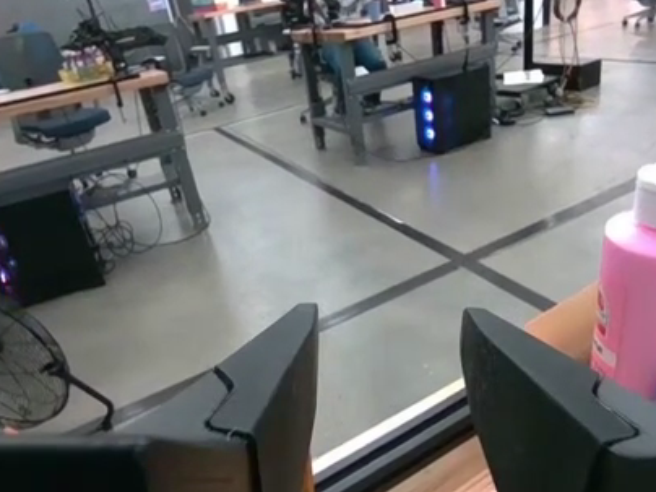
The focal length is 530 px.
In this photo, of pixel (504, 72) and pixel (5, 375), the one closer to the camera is pixel (5, 375).
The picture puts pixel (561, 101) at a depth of 3.65 meters.
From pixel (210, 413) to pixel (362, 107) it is 3.57 meters.
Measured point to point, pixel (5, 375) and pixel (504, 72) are 3.56 meters apart.
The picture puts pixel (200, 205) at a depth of 2.95 meters.
